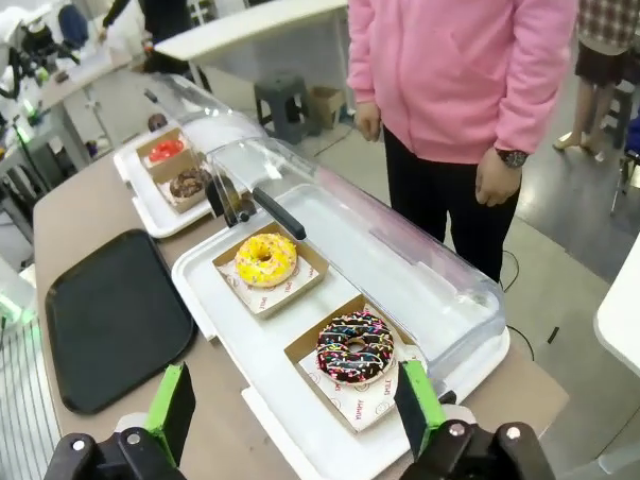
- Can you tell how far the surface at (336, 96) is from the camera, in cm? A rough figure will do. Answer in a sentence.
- Relative to the camera, the surface at (336, 96) sits at a depth of 267 cm.
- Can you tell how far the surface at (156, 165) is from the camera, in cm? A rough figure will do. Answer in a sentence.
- Relative to the camera, the surface at (156, 165) sits at a depth of 84 cm.
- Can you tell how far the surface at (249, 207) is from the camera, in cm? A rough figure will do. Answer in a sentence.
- Relative to the camera, the surface at (249, 207) sits at a depth of 64 cm.
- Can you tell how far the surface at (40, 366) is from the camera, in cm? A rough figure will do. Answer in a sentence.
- Relative to the camera, the surface at (40, 366) sits at a depth of 67 cm.
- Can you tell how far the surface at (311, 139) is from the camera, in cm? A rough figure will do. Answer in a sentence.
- Relative to the camera, the surface at (311, 139) sits at a depth of 263 cm.
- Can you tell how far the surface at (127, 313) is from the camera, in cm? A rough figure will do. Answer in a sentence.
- Relative to the camera, the surface at (127, 313) sits at a depth of 59 cm.
